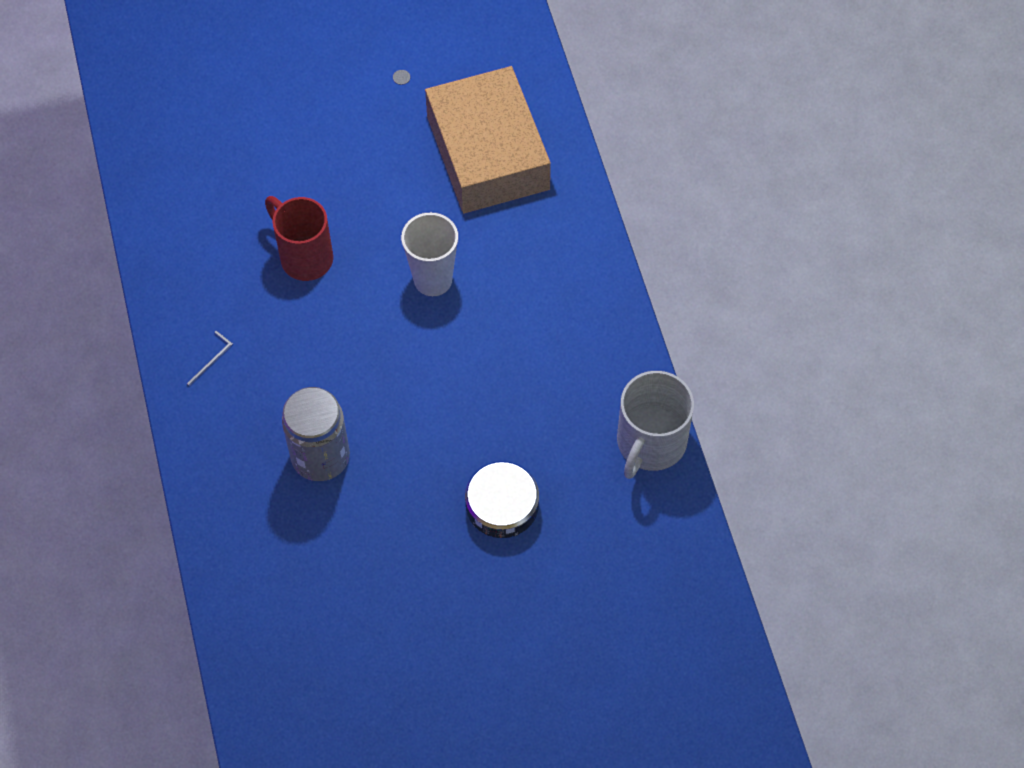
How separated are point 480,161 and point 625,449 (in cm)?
41.4

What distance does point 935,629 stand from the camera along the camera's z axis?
2851 millimetres

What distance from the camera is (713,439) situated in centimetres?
299.5

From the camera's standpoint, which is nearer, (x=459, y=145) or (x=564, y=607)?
(x=564, y=607)

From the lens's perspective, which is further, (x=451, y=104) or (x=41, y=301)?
(x=41, y=301)

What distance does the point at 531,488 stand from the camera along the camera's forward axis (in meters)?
2.186

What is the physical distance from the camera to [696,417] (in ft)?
9.883

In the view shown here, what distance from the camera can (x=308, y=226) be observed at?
2.357m

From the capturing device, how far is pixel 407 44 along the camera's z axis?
8.255 feet

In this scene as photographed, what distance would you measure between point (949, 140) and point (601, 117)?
59.4 centimetres

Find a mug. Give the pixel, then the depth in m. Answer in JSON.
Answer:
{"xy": [301, 237], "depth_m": 2.376}

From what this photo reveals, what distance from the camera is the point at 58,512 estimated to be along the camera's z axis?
2940mm

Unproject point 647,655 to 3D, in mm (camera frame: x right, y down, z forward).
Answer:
(151, 304, 2132)

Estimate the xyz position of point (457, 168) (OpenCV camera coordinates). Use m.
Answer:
(-0.067, -0.266, 2.353)

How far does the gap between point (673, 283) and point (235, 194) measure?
94.4 centimetres

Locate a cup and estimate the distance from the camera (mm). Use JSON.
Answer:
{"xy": [431, 252], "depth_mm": 2339}

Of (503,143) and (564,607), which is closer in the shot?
(564,607)

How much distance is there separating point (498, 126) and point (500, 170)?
6.6 centimetres

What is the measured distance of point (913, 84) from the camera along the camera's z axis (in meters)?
3.304
